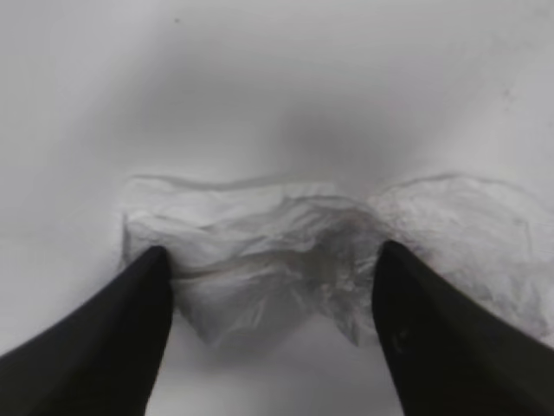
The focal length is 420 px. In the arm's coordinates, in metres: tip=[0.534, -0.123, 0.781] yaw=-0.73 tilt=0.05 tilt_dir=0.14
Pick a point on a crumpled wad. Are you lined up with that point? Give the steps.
Crumpled wad: pixel (329, 251)
Where the gripper would land: (274, 281)
Offset right in the image ~ 0.016 m
Offset up in the image ~ 0.009 m
Image right, in the arm's axes = (cos(yaw), sin(yaw)) = (cos(-0.73), sin(-0.73)) = (0.745, -0.667)
Image up, in the arm's axes = (-sin(yaw), cos(yaw)) = (0.667, 0.745)
Move = offset right * image right + offset up * image up = 0.016 * (0.745, -0.667) + 0.009 * (0.667, 0.745) = (0.018, -0.004) m
New position = tip + move = (0.534, -0.123) + (0.018, -0.004) = (0.552, -0.127) m
Distance to move = sqrt(0.018**2 + (-0.004)**2) = 0.018 m
Lined up (within 0.02 m)? 0.018 < 0.02, so yes
